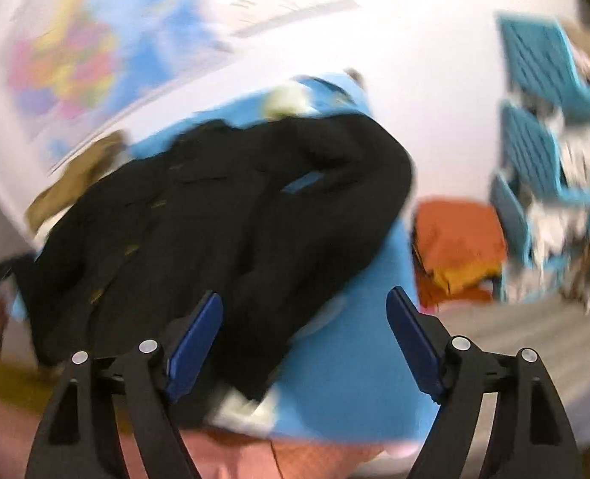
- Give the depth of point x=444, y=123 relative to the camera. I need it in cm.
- It's 49.6 cm away.
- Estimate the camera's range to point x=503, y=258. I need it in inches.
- That's 21.2 in.
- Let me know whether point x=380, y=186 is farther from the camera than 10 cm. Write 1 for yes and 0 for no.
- 1
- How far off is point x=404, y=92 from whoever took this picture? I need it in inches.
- Close to 18.1 in.
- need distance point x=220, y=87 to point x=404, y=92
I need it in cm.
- About 39.6 cm.
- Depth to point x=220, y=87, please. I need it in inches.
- Roughly 19.0 in.
